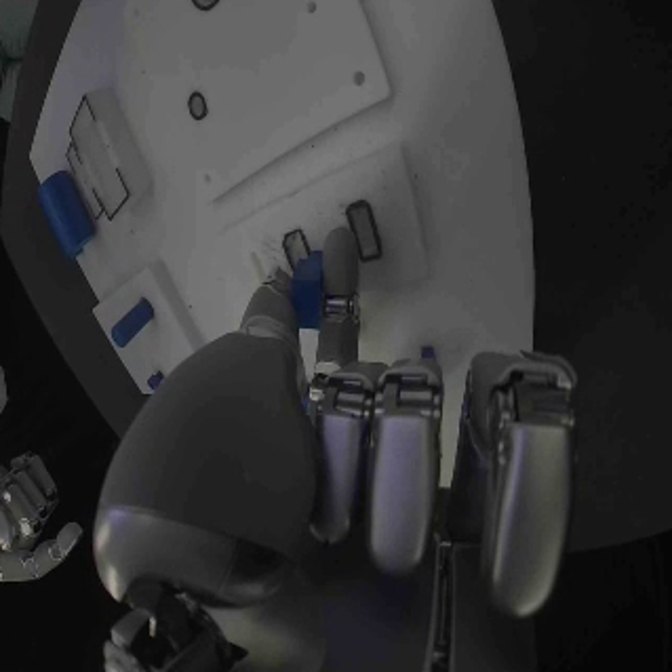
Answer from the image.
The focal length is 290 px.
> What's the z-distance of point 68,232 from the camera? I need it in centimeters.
about 15.8 centimeters
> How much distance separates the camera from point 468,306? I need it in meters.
about 0.133 meters
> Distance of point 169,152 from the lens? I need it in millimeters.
about 134 millimeters
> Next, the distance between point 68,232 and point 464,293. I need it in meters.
about 0.280 meters
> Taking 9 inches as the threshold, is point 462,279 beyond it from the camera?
no
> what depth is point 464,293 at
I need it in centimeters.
about 13.1 centimeters
